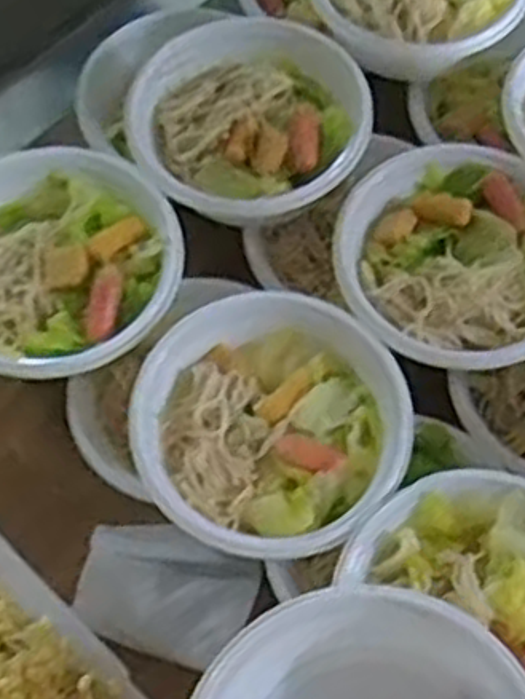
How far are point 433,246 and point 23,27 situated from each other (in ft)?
1.618

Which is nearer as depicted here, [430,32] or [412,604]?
[412,604]

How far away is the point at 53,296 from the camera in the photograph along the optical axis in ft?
2.187

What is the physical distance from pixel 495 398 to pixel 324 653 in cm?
26.1

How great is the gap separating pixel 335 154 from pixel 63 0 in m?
0.443

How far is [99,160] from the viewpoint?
2.289ft

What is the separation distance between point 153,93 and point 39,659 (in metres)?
0.395

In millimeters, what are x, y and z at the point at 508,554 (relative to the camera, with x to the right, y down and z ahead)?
(144, 120, 579)

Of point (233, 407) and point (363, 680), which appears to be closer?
point (363, 680)

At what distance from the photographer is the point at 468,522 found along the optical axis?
595mm

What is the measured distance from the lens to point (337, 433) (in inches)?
24.70

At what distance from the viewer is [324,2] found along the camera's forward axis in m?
0.767

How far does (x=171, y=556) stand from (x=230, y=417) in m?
0.126

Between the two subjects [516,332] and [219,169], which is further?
[219,169]

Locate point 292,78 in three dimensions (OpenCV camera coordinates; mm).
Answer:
(23, -194, 752)

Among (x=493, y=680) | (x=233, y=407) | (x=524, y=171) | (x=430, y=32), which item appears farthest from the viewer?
(x=430, y=32)

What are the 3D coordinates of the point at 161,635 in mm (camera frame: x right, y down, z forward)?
(-67, 191, 671)

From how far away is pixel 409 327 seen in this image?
0.652 meters

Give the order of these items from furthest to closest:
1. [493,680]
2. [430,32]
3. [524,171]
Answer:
[430,32]
[524,171]
[493,680]

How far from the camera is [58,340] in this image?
65.1 centimetres

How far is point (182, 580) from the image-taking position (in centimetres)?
68.2

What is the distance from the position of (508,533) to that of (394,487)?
2.89 inches

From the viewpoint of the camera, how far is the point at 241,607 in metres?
0.678
